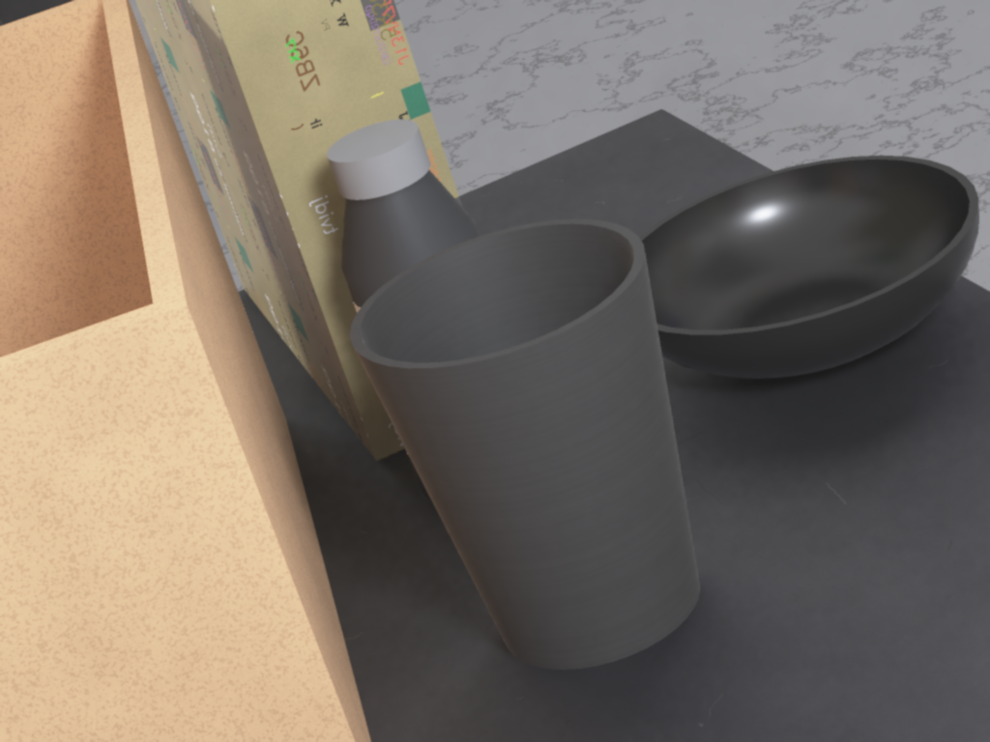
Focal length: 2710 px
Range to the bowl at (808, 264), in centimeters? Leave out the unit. 94.5
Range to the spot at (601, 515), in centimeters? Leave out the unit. 74.2
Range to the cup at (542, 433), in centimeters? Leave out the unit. 72.5
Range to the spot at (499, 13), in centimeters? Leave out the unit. 410.3
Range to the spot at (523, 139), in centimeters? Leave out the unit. 359.4
